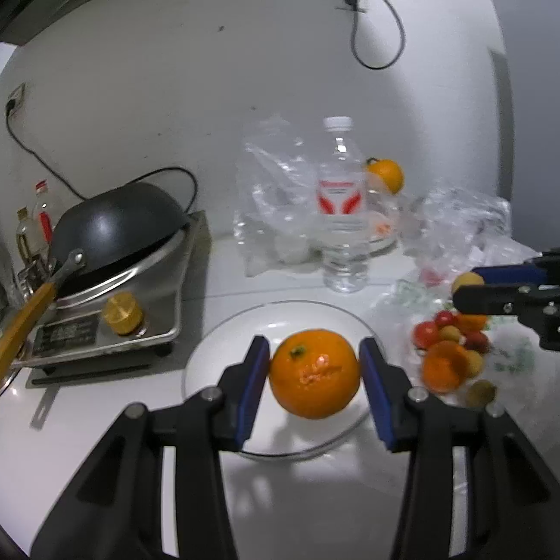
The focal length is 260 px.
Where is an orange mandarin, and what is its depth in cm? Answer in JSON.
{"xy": [314, 374], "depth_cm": 10.3}
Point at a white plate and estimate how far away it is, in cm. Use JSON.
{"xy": [228, 340], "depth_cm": 25.7}
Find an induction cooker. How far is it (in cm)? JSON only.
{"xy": [165, 300], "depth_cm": 23.5}
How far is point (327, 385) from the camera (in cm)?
10.1
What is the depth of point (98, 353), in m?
0.191
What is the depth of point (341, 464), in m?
0.154
